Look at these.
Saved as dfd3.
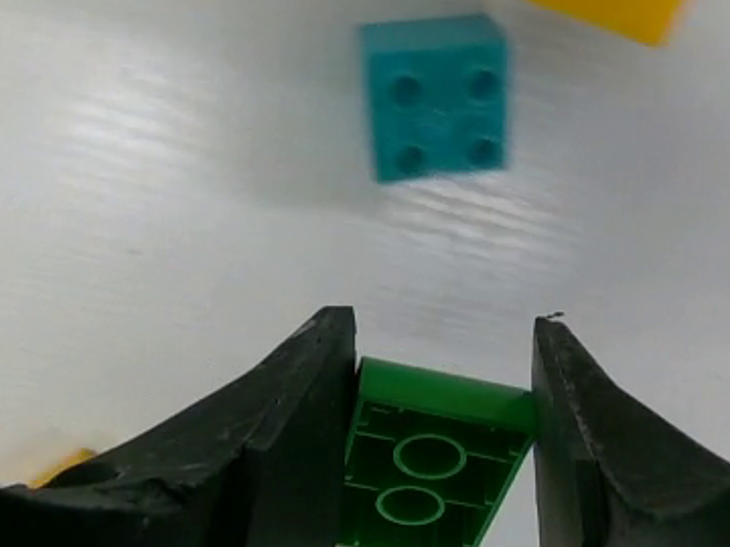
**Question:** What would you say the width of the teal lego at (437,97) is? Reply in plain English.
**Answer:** Looks like 0.031 m.

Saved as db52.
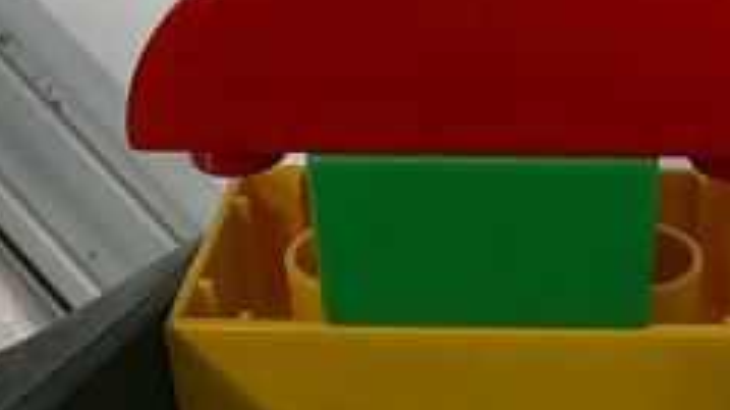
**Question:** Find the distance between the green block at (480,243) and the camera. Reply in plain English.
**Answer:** Looks like 0.110 m.

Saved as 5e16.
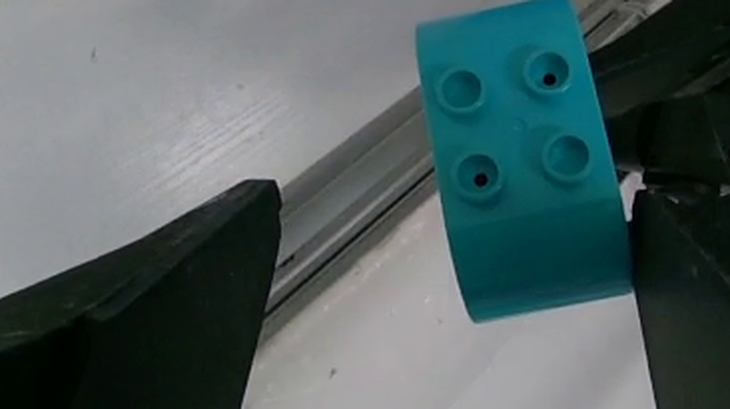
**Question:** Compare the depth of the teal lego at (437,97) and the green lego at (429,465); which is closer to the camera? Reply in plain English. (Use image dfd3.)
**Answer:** The green lego is nearer the lens.

